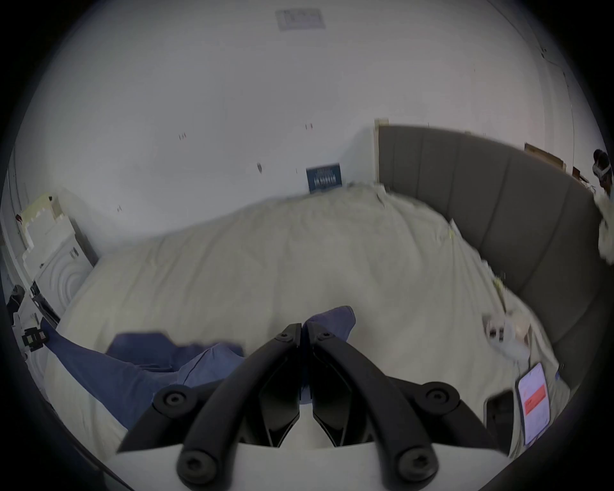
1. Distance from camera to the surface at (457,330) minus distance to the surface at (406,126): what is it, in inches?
-11.5
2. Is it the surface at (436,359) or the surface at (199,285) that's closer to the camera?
surface at (436,359)
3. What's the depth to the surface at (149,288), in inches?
18.0
